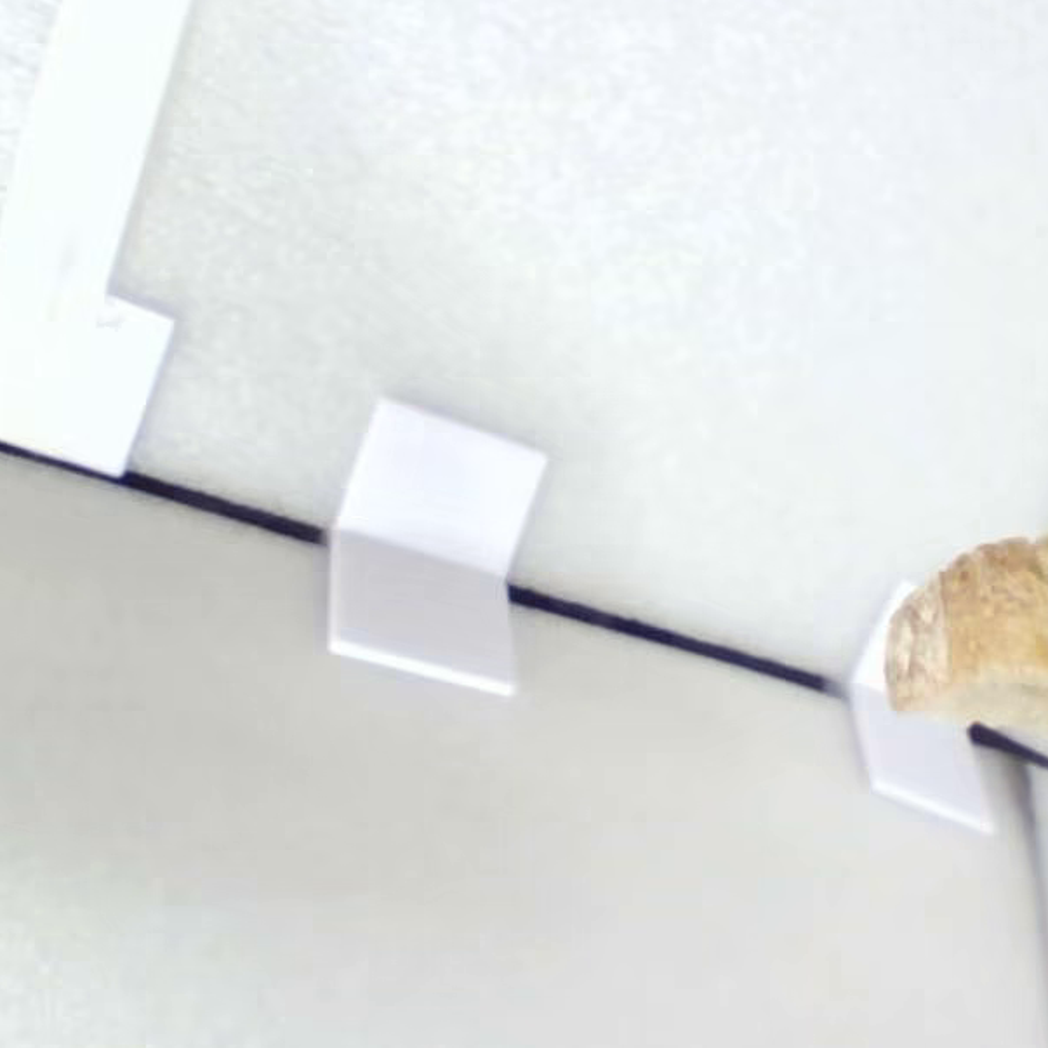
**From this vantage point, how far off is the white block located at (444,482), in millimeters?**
513mm

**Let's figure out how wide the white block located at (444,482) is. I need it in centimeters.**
7.1cm

